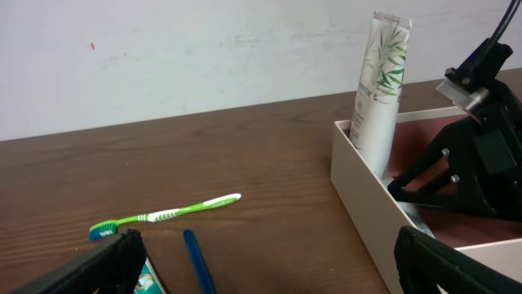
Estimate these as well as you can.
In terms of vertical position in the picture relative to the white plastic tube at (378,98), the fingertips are further down.
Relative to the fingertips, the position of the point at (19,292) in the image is lower.
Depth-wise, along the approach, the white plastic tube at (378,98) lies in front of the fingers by 17.6 cm.
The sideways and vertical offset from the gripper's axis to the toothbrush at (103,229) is 19.1 cm left and 15.4 cm down.
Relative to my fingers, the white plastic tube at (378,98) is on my right.
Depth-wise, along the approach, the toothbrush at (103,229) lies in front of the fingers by 16.8 cm.
